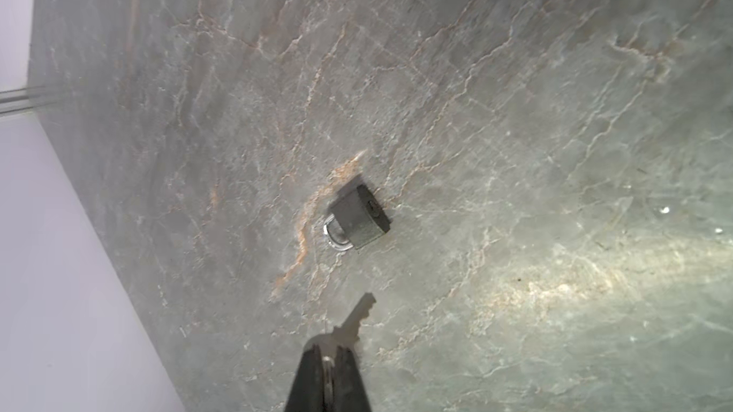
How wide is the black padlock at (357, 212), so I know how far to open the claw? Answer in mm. Best guess: 32mm.
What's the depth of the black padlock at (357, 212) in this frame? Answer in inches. The black padlock at (357, 212) sits about 8.8in away.
